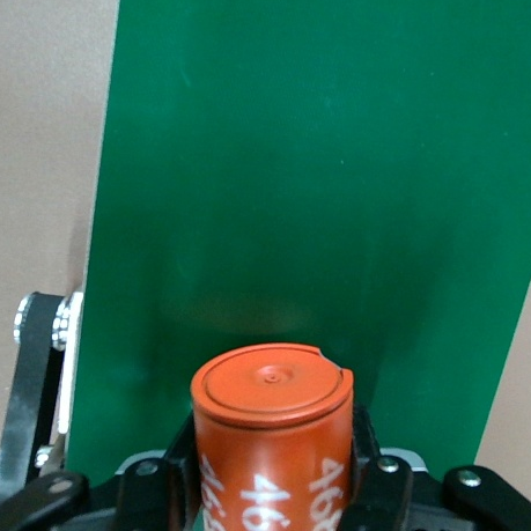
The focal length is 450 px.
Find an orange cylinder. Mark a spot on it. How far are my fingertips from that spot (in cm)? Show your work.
Where the fingertips would meet: pixel (280, 428), depth ~ 16.4 cm
Orange cylinder: pixel (271, 403), depth ~ 11.0 cm
Ahead = object depth - fingertip depth = 11.0 - 16.4 = -5.4 cm
Right of the fingertips ~ 0.1 cm
Down from the fingertips ~ -2.7 cm
Straight-line distance = sqrt(ahead**2 + right**2 + down**2) = sqrt((-5.4)**2 + 0.1**2 + (-2.7)**2) = 6.0 cm
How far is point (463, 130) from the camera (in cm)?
14.2
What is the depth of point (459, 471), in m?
0.109
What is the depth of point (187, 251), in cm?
13.5
